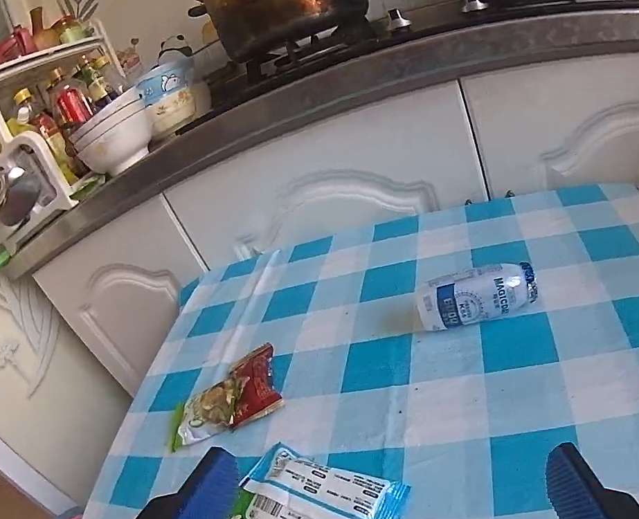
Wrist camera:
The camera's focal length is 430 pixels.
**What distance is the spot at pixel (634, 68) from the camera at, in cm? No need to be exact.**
Roughly 36 centimetres.

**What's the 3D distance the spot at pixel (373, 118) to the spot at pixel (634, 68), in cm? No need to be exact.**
Roughly 32 centimetres.

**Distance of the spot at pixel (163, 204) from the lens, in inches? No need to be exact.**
Roughly 23 inches.

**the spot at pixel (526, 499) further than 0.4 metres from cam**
No.

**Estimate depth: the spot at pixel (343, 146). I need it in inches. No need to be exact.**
Roughly 20 inches.

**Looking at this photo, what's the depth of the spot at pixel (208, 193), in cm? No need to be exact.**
Roughly 57 centimetres.

